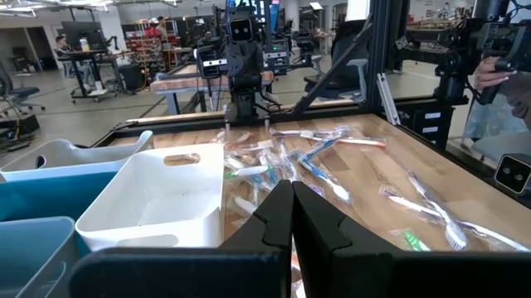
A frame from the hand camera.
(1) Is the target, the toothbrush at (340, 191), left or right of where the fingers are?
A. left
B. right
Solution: B
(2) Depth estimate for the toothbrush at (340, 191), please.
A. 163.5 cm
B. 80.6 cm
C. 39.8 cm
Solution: C
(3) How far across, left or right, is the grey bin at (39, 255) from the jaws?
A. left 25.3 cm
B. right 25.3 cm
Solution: A
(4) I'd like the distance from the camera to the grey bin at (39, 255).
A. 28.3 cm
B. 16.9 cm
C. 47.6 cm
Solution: A
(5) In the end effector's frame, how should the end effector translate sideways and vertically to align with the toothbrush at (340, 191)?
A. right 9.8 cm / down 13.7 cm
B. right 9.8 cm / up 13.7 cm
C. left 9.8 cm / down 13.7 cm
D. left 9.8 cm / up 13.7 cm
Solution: A
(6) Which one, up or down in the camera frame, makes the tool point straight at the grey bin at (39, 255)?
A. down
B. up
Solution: A
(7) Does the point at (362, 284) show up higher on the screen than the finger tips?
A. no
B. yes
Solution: A
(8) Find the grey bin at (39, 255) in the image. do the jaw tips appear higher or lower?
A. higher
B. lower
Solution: A
